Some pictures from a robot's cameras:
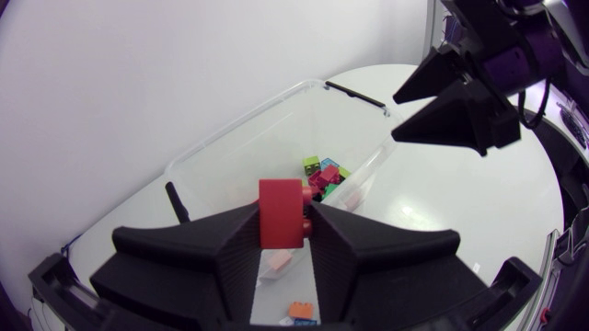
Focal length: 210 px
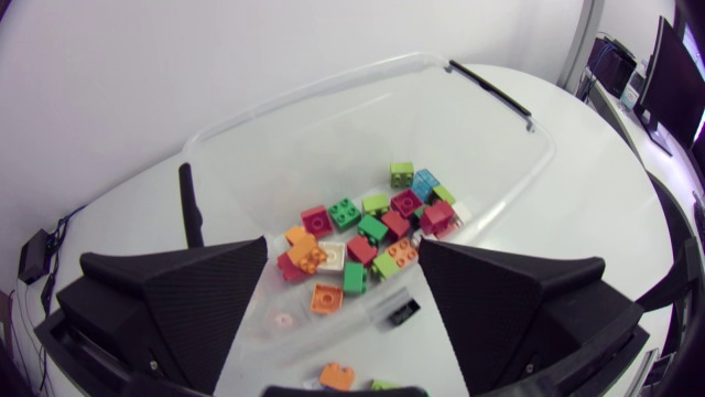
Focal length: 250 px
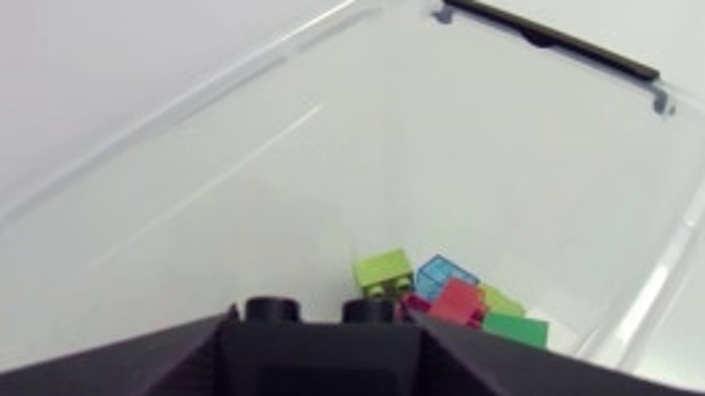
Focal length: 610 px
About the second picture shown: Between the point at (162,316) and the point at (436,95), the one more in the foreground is the point at (162,316).
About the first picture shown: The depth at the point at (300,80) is 25.6 inches.
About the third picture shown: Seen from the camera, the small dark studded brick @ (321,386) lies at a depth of 3.6 inches.
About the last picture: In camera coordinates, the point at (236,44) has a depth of 21.3 inches.
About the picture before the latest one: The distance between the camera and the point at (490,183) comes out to 9.5 inches.
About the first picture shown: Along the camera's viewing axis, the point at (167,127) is 18.0 inches out.
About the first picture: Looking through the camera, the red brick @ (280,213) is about 3.6 inches away.
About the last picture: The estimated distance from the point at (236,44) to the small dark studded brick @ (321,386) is 19.3 inches.
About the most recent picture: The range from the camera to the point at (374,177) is 13.0 inches.
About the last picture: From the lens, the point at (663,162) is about 8.8 inches away.
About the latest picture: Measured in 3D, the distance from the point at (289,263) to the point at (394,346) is 8.5 inches.
